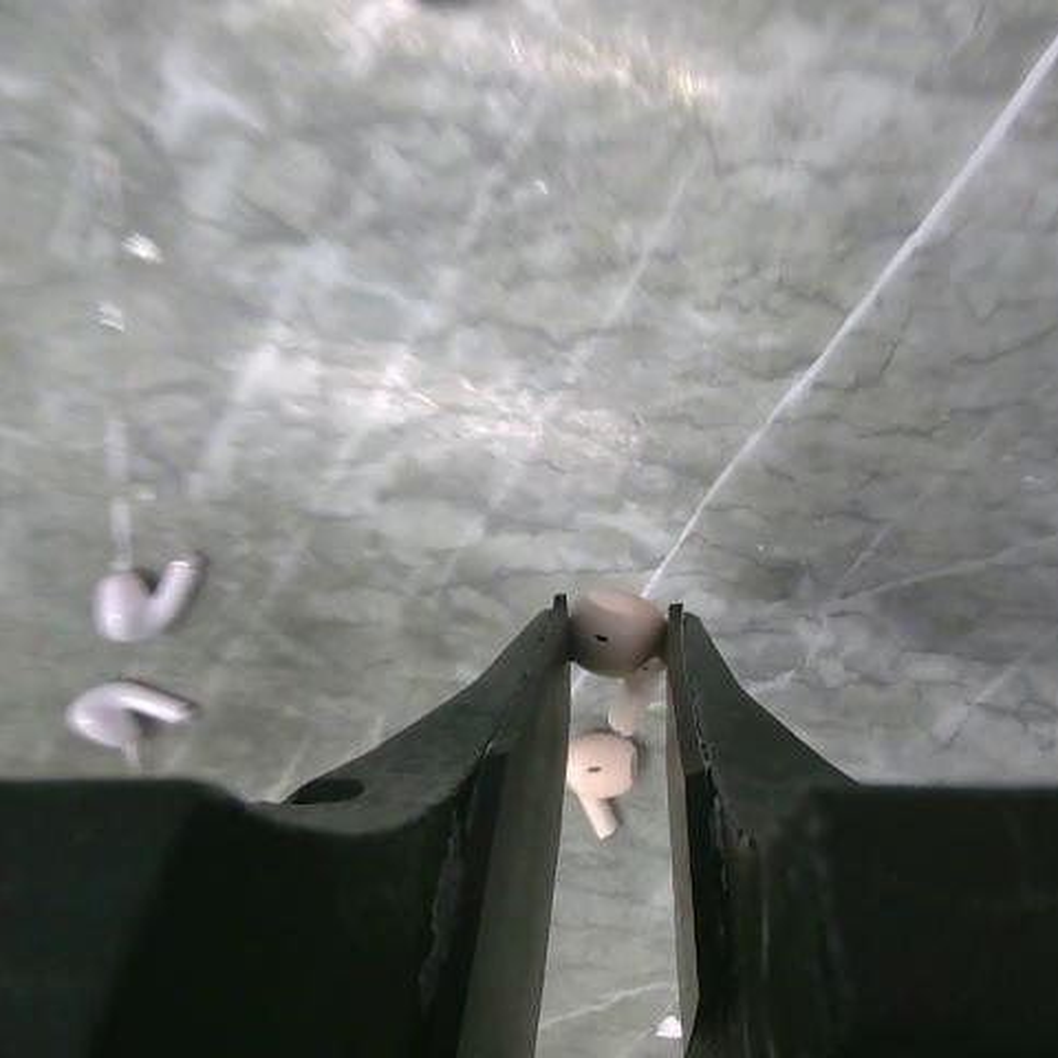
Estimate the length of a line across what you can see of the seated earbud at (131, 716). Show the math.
Physical size ≈ 1.7 cm
Edge pixels: (114, 684), (142, 737)
Size in pixels = √((142 - 114)² + (737 - 684)²) = 60 px
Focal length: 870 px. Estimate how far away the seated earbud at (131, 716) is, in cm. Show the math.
Depth = focal length · physical size / size in pixels = 870 · 1.7 / 60 = 24.6 cm
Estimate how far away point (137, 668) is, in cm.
24.1
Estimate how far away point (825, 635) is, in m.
0.194
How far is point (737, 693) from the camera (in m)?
0.105
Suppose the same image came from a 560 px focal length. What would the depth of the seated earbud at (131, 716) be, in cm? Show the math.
Depth = focal length · physical size / size in pixels = 560 · 1.7 / 60 = 15.9 cm
